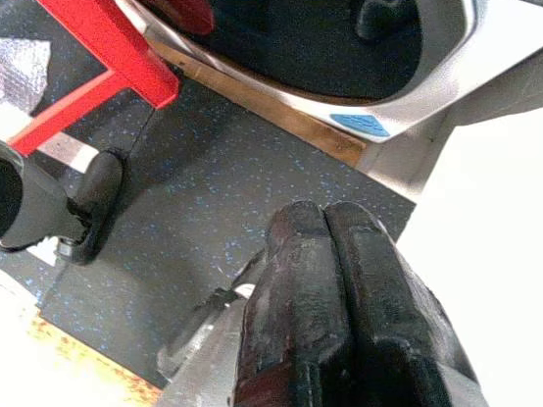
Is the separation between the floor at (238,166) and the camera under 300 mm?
No.
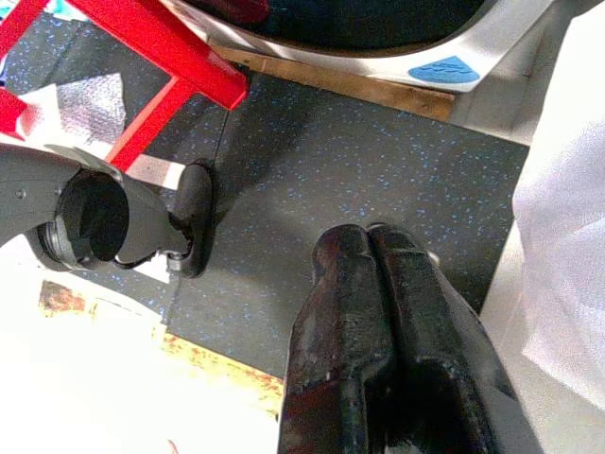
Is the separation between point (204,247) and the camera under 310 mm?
No.
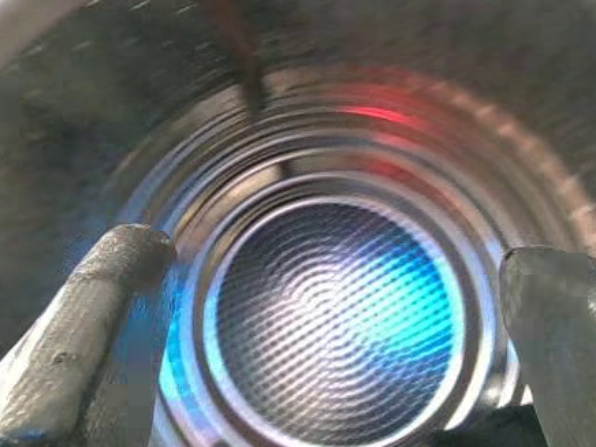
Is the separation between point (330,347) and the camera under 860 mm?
Yes.
